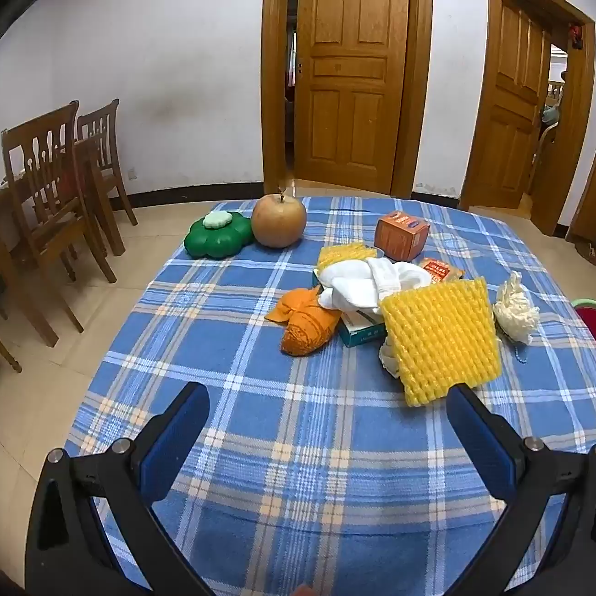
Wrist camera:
Can I get the width of the brown apple? Use cm. Roughly is fine. Answer: Width-wise, the brown apple comes in at 6 centimeters.
the depth at the green clover-shaped container? Use cm. Roughly is fine. Answer: In this image, the depth of the green clover-shaped container is roughly 32 centimeters.
Between the orange box and the blue plaid cloth, which is at greater depth? Answer: From the camera's viewpoint, the farther of the orange box and the blue plaid cloth is the orange box.
So how far is the orange box near (402,234) from the snack wrapper near (441,269)? Use cm. Roughly is fine. Answer: Taking depth into account, the orange box and the snack wrapper are 6 centimeters apart.
